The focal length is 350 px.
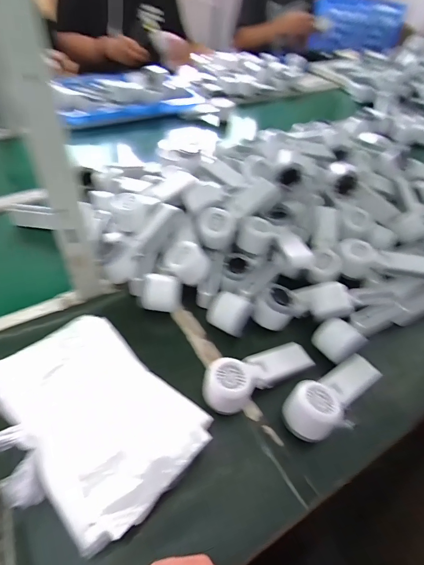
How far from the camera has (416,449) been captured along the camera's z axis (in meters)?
1.001

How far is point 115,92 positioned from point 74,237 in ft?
2.731

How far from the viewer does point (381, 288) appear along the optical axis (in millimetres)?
613

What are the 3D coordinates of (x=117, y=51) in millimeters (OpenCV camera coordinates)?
(-379, -927, 1386)

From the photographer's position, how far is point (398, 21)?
2.141m

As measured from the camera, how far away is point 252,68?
4.514ft

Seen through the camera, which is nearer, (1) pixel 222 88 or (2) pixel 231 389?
(2) pixel 231 389

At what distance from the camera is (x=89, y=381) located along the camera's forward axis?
0.424 meters

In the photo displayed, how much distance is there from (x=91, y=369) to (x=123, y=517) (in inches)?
6.51

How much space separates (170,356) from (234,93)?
109.6cm

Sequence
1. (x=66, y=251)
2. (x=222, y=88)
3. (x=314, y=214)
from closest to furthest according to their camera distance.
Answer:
(x=66, y=251), (x=314, y=214), (x=222, y=88)

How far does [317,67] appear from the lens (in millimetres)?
1485

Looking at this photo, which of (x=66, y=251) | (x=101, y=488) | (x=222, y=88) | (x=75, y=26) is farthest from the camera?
(x=75, y=26)

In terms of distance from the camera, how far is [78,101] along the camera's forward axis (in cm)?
103.0

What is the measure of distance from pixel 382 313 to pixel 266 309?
22.6cm

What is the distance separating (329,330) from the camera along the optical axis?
516 millimetres

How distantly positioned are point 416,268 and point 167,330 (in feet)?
1.572

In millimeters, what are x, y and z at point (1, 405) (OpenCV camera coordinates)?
(-244, 142, 401)

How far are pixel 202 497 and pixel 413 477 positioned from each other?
0.951 m

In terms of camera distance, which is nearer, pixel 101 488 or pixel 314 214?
pixel 101 488

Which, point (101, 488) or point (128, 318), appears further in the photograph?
point (128, 318)

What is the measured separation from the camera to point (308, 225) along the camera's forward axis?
0.677 meters

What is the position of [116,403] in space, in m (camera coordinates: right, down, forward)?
(-0.116, 0.147, 0.421)
